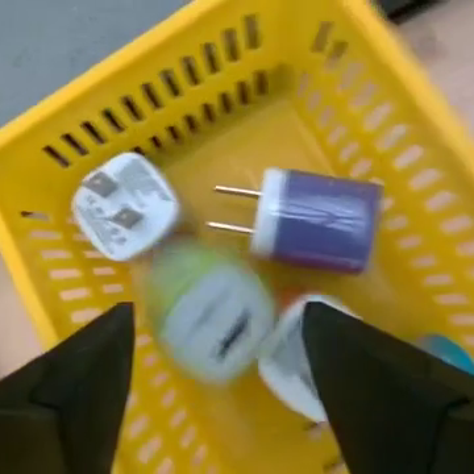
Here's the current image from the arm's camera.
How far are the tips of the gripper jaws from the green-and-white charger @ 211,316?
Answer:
0.3 cm
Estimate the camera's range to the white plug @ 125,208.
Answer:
12.1 cm
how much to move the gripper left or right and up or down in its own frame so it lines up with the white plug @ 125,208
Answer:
2.5 cm left; 2.3 cm up
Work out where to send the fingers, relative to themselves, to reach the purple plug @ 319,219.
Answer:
2.9 cm right; 2.1 cm up; 1.6 cm forward
